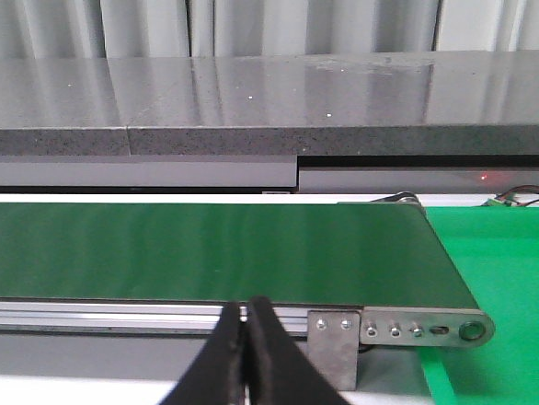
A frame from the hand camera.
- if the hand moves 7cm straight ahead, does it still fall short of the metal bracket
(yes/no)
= yes
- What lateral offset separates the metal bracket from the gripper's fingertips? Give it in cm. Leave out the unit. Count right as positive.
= 5.6
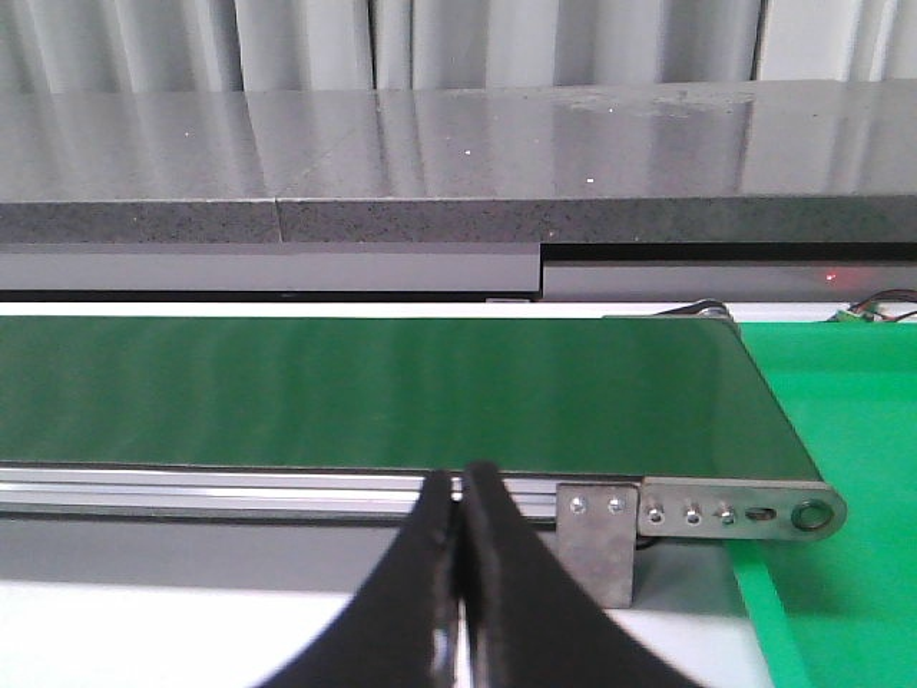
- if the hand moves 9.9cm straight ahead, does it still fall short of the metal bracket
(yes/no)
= yes
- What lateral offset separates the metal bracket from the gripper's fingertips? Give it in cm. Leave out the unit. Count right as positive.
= 5.6
